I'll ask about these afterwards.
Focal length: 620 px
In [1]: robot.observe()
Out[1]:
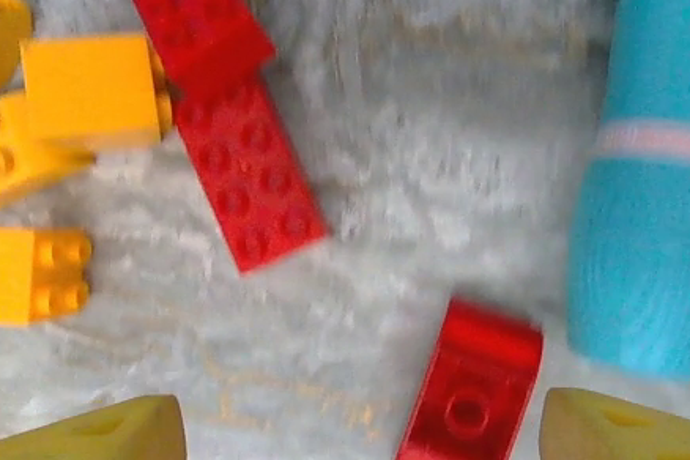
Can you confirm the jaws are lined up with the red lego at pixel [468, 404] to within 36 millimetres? Nope
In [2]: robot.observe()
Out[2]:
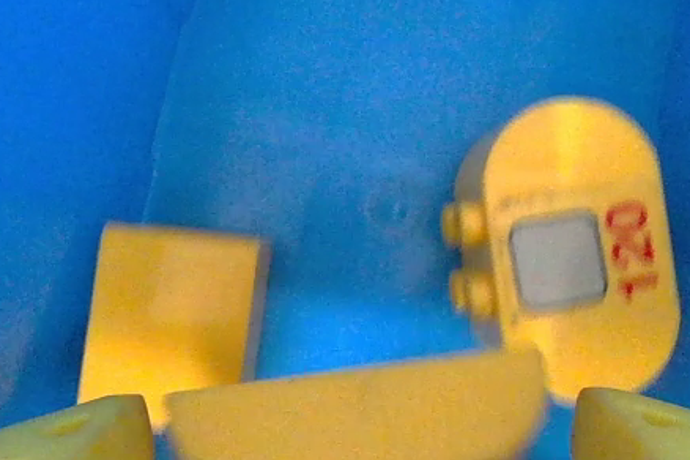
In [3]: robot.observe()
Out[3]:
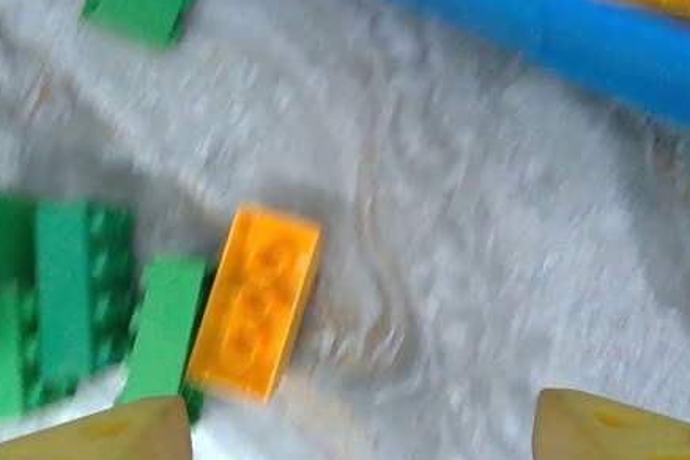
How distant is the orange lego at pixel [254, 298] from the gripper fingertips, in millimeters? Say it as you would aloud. One hundred thirty-three millimetres
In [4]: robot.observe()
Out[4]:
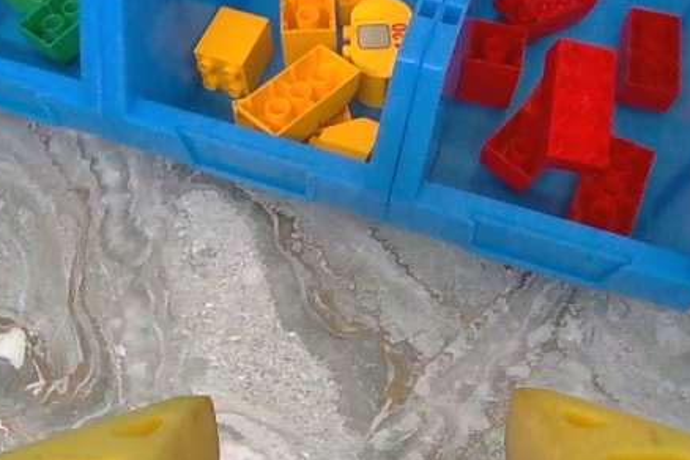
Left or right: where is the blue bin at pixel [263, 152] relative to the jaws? Left
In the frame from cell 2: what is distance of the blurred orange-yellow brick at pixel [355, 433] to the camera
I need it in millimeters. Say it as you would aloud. Seventy-three millimetres
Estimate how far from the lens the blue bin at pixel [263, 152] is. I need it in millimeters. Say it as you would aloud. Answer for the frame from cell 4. Three hundred three millimetres
